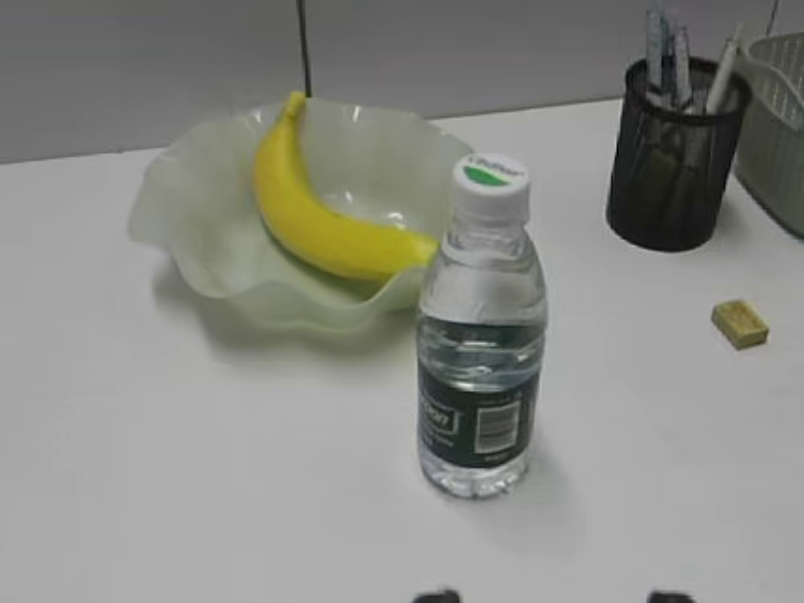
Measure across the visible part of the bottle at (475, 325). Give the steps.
True size ≈ 5.6 cm
Endpoints: (416, 325), (546, 325)
Size in the image = 546 − 416 = 130 px
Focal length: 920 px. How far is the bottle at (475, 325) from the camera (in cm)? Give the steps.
Depth = focal length × true size / size in the image = 920 × 5.6 / 130 = 39.6 cm
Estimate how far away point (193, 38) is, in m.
0.63
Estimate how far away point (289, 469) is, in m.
0.47
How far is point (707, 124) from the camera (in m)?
0.56
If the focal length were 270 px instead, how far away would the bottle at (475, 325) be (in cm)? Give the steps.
Depth = focal length × true size / size in the image = 270 × 5.6 / 130 = 11.6 cm
